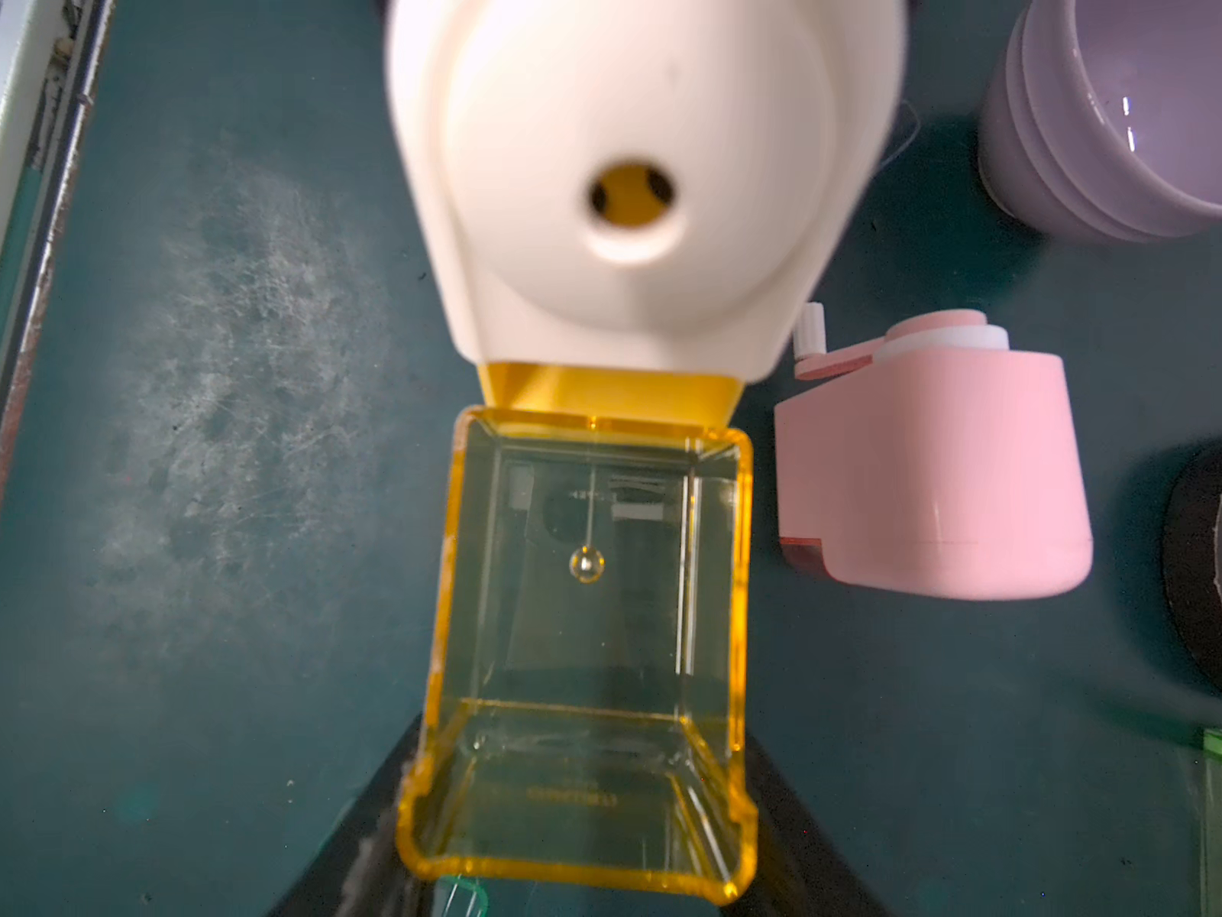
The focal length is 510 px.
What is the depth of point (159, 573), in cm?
17.1
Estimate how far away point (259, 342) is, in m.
0.19
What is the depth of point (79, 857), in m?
0.16
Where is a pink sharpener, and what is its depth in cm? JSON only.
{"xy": [925, 453], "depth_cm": 14.9}
